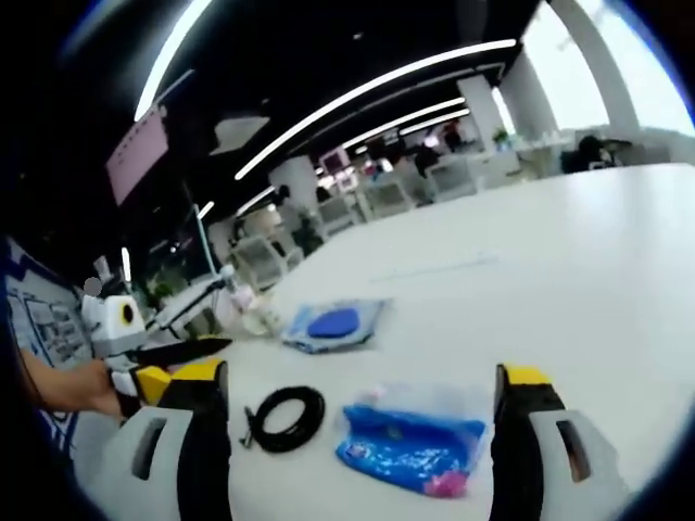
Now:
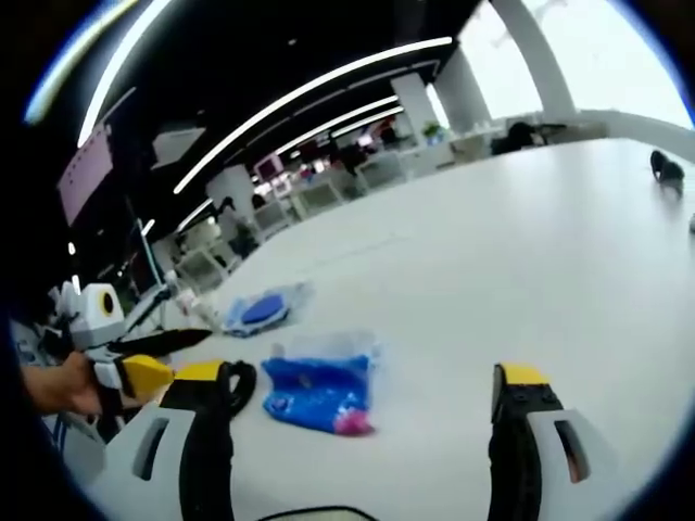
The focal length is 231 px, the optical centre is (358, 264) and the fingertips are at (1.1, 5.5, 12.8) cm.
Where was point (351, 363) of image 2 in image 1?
[460, 425]
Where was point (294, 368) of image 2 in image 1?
[386, 420]
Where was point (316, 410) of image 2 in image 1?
[404, 467]
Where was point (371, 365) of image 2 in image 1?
[484, 430]
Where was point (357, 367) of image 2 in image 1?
[466, 430]
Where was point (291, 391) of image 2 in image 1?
[373, 439]
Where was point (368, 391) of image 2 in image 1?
[471, 456]
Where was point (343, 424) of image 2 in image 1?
[436, 487]
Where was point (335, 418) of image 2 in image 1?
[426, 479]
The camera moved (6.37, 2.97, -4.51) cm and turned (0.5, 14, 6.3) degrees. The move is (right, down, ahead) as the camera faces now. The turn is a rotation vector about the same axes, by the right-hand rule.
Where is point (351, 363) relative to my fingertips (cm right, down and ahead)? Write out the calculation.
Same point in image 1: (460, 425)
Lens distortion: too large to triangulate
Depth by eye ≈ 19.2 cm
Right of the camera ≈ -0.6 cm
Down from the camera ≈ 8.8 cm
Offset = (right, down, depth) - fingertips = (-0.6, 8.8, 19.2) - (1.1, 5.5, 12.8) = (-1.7, 3.3, 6.4) cm
Would closing now pinch that exact spot? no
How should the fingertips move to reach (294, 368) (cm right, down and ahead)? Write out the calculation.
Same point in image 1: (386, 420)
Lens distortion: too large to triangulate
Depth by eye ≈ 21.3 cm
Right of the camera ≈ -6.5 cm
Down from the camera ≈ 10.7 cm
Offset = (right, down, depth) - fingertips = (-6.5, 10.7, 21.3) - (1.1, 5.5, 12.8) = (-7.6, 5.2, 8.5) cm
Would closing now pinch that exact spot? no
